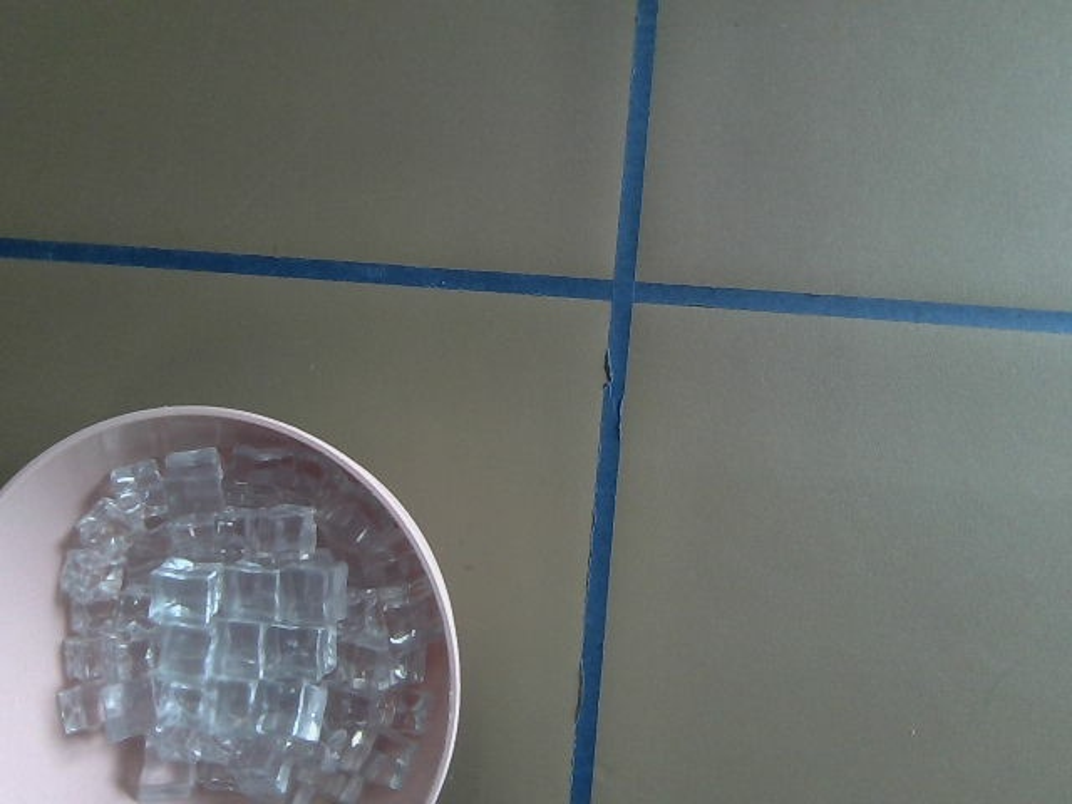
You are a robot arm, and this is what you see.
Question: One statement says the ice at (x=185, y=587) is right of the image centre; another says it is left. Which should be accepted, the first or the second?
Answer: the second

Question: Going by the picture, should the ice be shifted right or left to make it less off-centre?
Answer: right

